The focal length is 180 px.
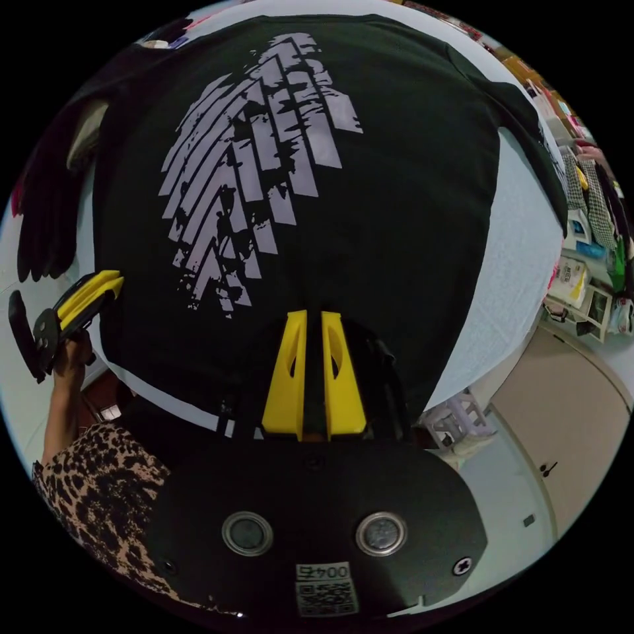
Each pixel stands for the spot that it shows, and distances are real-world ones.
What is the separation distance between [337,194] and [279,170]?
57 millimetres

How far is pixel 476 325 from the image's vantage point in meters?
0.173

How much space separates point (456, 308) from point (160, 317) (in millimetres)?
360

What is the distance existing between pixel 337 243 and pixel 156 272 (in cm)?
21.6

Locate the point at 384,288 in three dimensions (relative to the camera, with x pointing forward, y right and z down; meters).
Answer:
(0.164, 0.064, -0.031)

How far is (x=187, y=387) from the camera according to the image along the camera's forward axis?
23.3 cm

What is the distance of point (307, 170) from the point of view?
0.129m

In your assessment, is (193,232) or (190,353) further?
(190,353)

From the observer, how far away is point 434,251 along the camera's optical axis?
0.147 m

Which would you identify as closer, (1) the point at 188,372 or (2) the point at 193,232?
(2) the point at 193,232

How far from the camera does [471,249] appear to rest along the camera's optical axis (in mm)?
141

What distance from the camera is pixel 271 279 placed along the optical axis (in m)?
0.168

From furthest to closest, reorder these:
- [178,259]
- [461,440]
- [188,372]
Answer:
[461,440]
[188,372]
[178,259]

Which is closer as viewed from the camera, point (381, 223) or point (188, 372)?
point (381, 223)

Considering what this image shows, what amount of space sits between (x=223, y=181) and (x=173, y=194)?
6.8 centimetres

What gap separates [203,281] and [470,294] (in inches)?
11.39

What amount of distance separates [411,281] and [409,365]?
9.6 centimetres

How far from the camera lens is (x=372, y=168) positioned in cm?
12.4

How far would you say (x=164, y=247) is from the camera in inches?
6.20

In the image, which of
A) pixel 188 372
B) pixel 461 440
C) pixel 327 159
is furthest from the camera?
pixel 461 440

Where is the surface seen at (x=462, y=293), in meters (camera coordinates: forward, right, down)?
(0.158, 0.156, -0.030)

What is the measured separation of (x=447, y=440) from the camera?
1.223 meters

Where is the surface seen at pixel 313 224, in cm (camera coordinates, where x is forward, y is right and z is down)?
(14.8, -0.3, -8.5)
